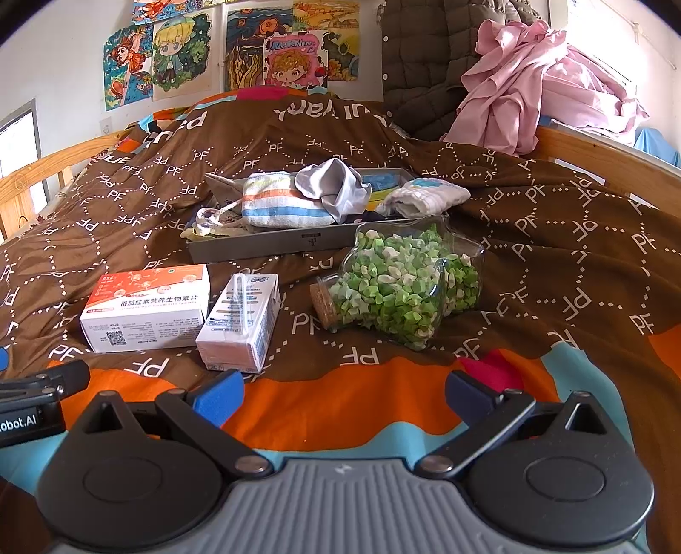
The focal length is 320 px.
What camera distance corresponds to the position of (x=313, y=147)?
0.64m

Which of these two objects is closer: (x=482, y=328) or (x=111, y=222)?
(x=482, y=328)

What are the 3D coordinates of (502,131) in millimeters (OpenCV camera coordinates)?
(297, -313, 484)

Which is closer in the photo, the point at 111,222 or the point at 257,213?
the point at 257,213

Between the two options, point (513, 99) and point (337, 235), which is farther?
point (513, 99)

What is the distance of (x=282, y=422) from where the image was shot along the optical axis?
0.21 m

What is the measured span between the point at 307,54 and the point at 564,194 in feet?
3.68

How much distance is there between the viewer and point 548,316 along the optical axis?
0.25 metres

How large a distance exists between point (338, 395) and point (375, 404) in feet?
0.10

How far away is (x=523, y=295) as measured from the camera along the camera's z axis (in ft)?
1.03

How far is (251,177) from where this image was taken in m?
0.42

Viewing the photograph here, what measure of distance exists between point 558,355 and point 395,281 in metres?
0.16

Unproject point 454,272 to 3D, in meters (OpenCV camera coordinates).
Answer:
(0.106, -0.023, 0.292)

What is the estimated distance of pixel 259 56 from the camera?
36.84 inches

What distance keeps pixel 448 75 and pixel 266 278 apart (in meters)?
0.73

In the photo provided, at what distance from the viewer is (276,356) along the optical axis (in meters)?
0.28

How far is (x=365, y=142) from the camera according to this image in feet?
2.19

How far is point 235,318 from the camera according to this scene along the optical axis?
0.27 m

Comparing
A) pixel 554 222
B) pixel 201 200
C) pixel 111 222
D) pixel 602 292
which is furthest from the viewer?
pixel 201 200

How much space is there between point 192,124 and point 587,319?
35.68 inches

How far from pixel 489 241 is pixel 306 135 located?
492 mm

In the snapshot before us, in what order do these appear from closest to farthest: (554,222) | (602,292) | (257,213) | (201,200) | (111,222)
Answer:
(602,292) < (554,222) < (257,213) < (111,222) < (201,200)

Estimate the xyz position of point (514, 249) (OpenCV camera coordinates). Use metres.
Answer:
(0.206, -0.058, 0.343)
